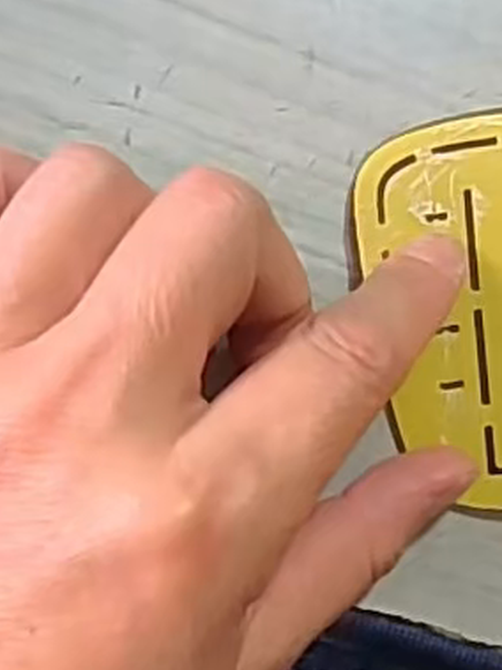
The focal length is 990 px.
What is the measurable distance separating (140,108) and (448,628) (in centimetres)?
12.9

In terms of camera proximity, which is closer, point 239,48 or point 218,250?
point 218,250

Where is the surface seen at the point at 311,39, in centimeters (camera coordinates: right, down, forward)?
(1.3, -6.3, 20.9)

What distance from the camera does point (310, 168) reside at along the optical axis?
21.1cm

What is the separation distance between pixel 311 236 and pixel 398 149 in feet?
0.086

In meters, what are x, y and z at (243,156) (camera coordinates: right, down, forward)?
(-0.002, -0.038, 0.209)

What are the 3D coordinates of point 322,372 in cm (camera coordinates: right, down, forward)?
(1.2, 0.6, 16.5)

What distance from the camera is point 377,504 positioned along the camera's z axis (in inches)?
7.64

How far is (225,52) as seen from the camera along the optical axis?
0.681ft

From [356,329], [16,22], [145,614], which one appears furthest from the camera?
[16,22]

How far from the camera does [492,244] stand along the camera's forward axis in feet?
0.693

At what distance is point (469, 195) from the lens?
8.28 inches

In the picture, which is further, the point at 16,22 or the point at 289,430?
the point at 16,22

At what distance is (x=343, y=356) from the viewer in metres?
0.168

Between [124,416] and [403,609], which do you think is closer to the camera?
[124,416]

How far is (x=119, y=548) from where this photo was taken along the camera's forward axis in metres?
0.150

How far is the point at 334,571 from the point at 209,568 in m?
0.046

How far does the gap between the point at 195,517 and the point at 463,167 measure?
0.102 m

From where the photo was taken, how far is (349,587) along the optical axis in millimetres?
192

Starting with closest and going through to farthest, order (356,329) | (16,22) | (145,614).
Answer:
(145,614) → (356,329) → (16,22)

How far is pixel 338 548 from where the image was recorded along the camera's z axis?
7.52 inches

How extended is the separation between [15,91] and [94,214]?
2.03 inches

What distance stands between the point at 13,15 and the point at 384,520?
12.6cm
